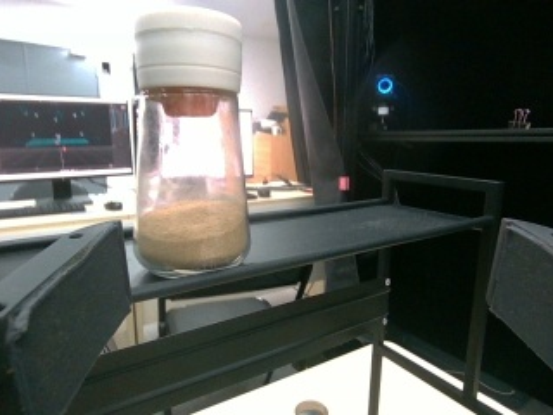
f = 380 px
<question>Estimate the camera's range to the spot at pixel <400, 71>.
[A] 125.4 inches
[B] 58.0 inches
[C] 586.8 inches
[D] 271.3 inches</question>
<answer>B</answer>
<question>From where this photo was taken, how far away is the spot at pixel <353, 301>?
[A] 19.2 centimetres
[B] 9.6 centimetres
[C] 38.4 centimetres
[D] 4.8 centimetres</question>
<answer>C</answer>
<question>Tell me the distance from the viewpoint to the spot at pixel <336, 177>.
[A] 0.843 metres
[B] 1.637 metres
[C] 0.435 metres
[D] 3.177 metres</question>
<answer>B</answer>
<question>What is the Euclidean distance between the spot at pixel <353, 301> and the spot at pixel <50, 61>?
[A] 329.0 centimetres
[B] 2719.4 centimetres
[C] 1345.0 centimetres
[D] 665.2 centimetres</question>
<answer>A</answer>
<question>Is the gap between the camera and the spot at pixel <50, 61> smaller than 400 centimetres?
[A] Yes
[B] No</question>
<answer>A</answer>
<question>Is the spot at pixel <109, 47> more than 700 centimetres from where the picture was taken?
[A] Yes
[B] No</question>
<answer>B</answer>
